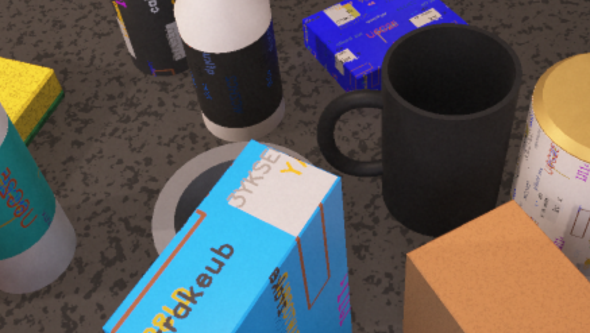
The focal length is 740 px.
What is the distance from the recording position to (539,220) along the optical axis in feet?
1.291

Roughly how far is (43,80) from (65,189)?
0.085m

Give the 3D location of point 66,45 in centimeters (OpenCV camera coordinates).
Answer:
(-18.5, -9.8, 57.8)

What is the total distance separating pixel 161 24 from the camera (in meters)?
0.498

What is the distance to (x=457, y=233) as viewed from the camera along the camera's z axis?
1.142 feet

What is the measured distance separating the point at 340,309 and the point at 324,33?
0.246 metres

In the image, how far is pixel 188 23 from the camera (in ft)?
1.394

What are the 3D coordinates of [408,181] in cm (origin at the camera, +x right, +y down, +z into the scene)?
(6.2, 0.8, 41.2)

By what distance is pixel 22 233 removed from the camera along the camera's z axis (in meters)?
0.404

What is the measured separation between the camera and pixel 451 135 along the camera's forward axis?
368 mm

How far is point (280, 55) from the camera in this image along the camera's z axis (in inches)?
21.56

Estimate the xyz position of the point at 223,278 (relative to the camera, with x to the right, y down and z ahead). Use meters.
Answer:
(-0.023, 0.036, 0.240)

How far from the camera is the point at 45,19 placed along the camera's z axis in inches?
23.62

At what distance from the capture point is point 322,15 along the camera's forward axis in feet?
1.737
